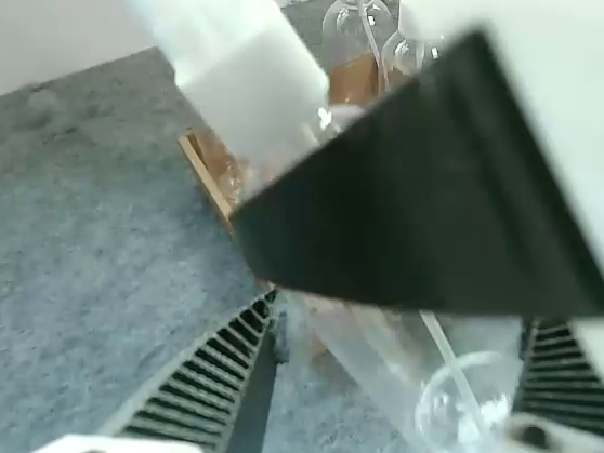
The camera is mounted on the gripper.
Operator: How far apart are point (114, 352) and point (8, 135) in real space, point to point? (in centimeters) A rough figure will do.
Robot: About 22 cm apart.
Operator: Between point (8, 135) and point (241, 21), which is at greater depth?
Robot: The farther one is point (8, 135).
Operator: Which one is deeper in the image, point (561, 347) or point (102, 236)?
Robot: Point (102, 236) is farther.
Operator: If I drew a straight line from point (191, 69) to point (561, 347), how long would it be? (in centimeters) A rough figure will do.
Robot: It's about 9 cm.
